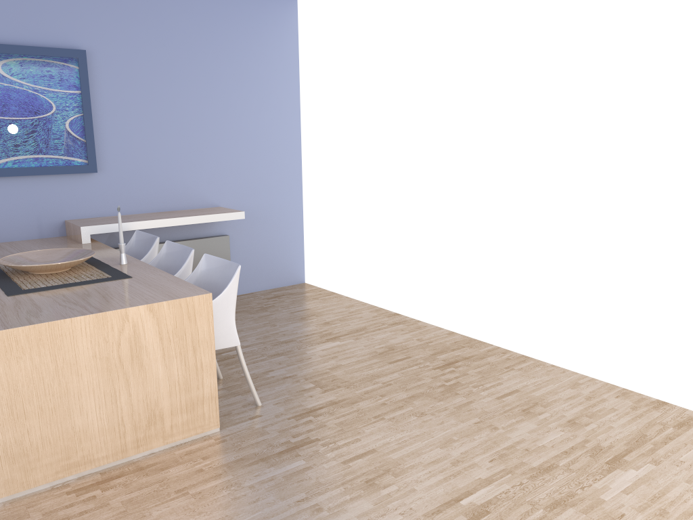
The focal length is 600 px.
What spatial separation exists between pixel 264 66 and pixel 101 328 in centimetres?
352

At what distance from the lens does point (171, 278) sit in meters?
3.18

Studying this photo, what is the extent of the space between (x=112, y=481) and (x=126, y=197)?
9.23 feet

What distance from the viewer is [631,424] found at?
304 cm

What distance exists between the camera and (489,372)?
12.2ft

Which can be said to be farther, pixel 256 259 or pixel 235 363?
pixel 256 259

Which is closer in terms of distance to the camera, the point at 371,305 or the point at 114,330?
the point at 114,330

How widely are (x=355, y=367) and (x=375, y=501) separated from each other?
143 cm

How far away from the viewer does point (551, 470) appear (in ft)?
8.62

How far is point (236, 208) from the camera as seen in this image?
5475 millimetres

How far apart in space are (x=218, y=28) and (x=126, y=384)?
11.5 ft

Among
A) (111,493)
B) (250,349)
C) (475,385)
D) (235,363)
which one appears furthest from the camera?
(250,349)

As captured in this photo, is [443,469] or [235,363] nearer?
[443,469]

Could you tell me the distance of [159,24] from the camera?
4.81 metres

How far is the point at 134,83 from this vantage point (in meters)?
4.76

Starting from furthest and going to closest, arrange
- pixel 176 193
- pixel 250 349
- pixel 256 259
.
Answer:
pixel 256 259, pixel 176 193, pixel 250 349

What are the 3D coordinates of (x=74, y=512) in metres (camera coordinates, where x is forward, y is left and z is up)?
(2.38, 1.08, -1.00)

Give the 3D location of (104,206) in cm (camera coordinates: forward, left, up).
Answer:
(477, 192, 42)

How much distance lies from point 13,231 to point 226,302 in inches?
89.5

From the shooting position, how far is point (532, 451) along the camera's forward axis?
2.79 metres

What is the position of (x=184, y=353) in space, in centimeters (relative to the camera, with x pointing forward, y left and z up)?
(284, 77, -44)

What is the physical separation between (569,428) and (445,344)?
131 cm

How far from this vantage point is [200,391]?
2920 millimetres
